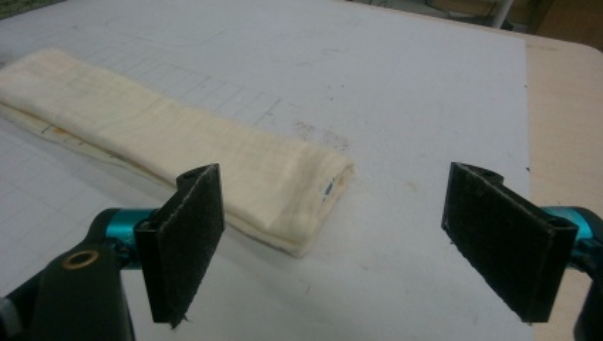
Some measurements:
From where the picture was taken, pixel <239, 88> is about 28 centimetres away.
The real-world distance between pixel <414, 135> and pixel <569, 31> is approximately 217 centimetres.
Relative to the camera, pixel <414, 135> sits at a depth of 24 centimetres.
